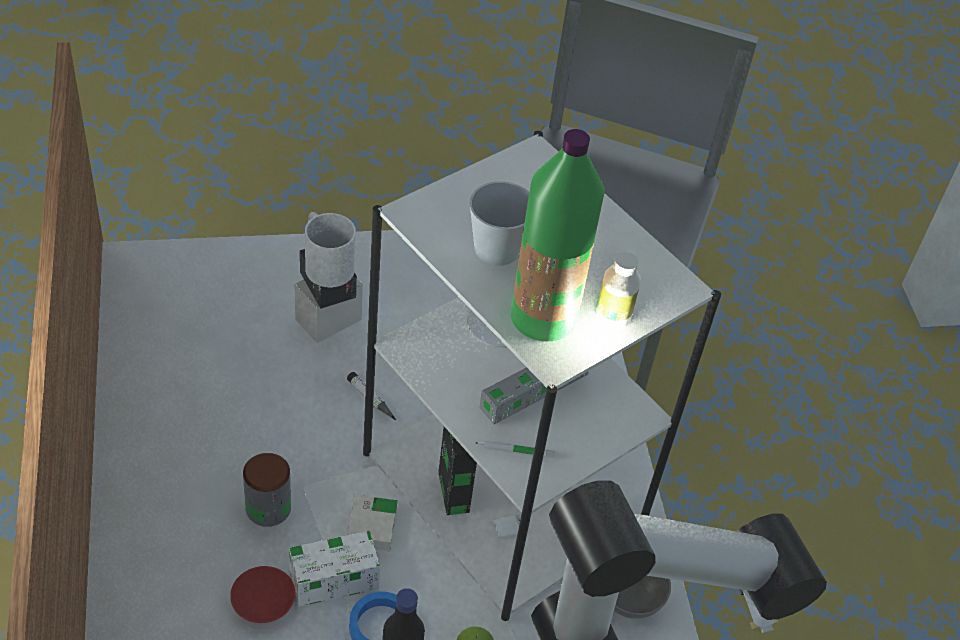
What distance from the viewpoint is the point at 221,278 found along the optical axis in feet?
8.51

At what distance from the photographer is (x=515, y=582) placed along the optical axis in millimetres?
2087

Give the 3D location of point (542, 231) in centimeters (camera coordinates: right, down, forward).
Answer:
(7.4, -10.5, 164.8)

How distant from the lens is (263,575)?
2.18 metres

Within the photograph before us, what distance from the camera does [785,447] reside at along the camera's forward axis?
330.6cm

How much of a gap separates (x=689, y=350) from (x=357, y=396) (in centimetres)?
127.8

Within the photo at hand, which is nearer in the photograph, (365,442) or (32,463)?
(32,463)

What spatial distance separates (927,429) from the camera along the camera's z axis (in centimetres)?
338.0

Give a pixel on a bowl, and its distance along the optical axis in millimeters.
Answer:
(262, 594), 2166 millimeters

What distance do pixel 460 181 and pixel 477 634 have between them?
0.68 m

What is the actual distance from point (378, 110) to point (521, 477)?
2.17m

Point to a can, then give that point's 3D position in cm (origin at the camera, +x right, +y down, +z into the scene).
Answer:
(267, 489), at (-33.3, 26.5, 217.0)

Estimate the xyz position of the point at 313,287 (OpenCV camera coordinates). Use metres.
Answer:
(-0.292, -0.057, 2.433)

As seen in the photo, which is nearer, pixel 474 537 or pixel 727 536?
pixel 727 536

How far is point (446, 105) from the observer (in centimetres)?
401.1

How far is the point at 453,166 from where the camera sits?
3.85 m

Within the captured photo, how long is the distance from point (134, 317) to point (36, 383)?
69.2cm

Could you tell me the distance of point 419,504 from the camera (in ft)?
7.53

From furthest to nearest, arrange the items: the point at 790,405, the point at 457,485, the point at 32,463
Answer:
the point at 790,405 → the point at 457,485 → the point at 32,463
